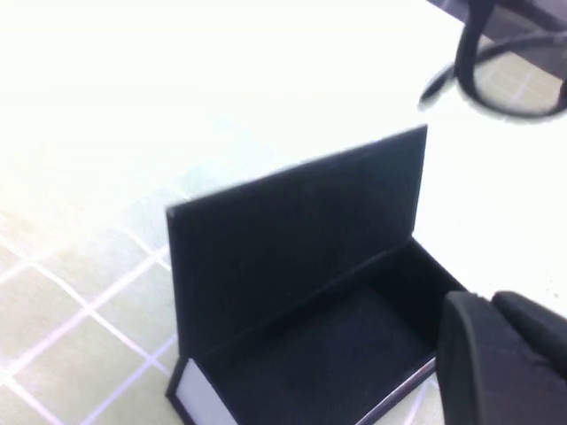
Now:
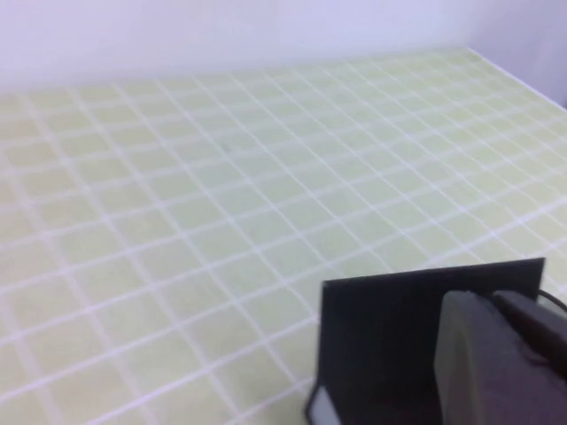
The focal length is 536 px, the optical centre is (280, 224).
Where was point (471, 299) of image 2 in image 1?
on the gripper
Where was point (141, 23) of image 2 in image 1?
out of view
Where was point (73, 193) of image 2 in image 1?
out of view
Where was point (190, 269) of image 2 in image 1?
out of view
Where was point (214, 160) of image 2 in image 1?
out of view
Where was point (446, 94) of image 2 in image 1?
out of view
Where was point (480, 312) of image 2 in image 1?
on the gripper
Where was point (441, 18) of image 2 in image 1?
out of view
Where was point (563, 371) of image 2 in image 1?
on the gripper
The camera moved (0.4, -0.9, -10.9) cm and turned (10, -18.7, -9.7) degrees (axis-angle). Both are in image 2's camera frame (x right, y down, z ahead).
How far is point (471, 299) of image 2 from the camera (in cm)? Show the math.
Same point in image 1: it moves with the camera, so can't triangulate
Estimated depth ≈ 10.6 cm
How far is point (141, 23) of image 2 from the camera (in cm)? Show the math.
Same point in image 1: out of view, so can't triangulate
Estimated depth ≈ 57.1 cm
